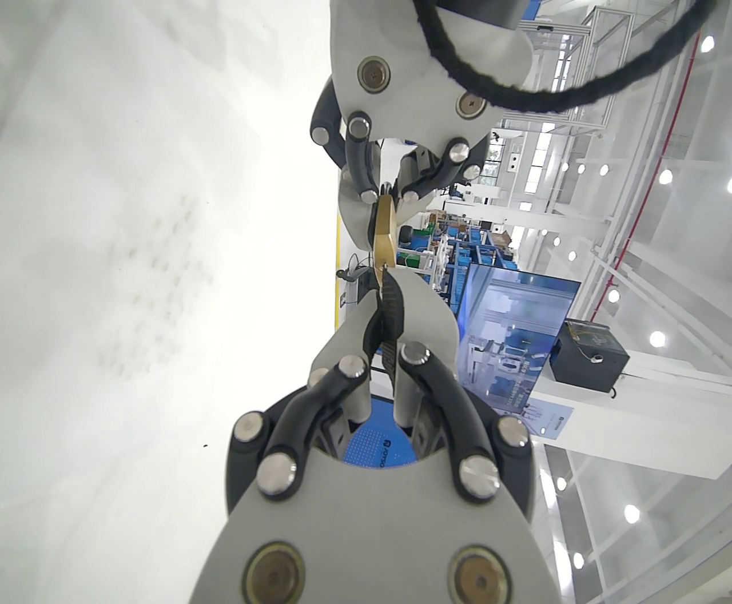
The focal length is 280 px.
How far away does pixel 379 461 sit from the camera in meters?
2.97

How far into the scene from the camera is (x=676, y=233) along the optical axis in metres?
4.56

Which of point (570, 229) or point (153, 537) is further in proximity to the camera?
point (570, 229)

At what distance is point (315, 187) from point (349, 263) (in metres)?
2.25

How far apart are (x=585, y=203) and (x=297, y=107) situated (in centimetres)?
856.3

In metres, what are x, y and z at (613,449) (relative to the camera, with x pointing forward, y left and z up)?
(2.840, -2.670, -1.816)

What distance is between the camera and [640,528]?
5.21 metres

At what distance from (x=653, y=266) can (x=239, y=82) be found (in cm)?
717.4

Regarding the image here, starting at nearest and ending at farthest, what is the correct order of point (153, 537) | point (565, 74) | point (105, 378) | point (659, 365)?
point (105, 378), point (153, 537), point (565, 74), point (659, 365)

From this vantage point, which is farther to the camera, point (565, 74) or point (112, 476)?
point (565, 74)

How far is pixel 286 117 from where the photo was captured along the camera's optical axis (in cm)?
30.2

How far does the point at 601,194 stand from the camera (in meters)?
6.18

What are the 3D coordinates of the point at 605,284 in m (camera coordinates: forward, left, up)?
(5.976, -5.213, 0.058)

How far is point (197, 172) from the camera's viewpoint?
216mm

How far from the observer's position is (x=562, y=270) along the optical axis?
281.65 inches

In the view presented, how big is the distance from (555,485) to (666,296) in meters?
7.33

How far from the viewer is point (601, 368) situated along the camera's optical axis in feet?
8.74
